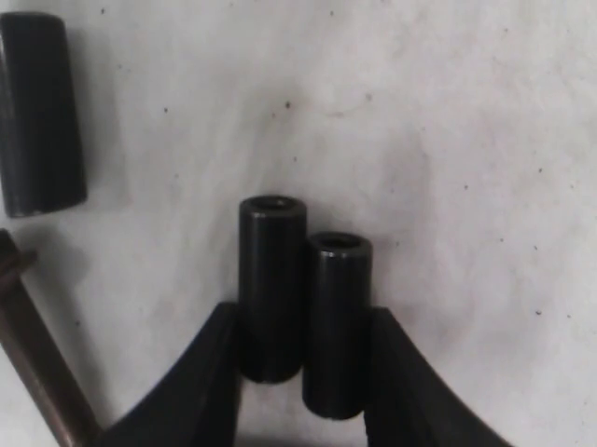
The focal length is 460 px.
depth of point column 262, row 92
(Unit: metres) 0.109 metres
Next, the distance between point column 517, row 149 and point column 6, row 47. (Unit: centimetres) 11.7 centimetres
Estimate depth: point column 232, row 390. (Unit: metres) 0.105 metres
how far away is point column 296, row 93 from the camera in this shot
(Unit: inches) 4.3 inches
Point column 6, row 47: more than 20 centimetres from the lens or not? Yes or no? no
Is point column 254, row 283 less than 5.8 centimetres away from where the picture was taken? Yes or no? no
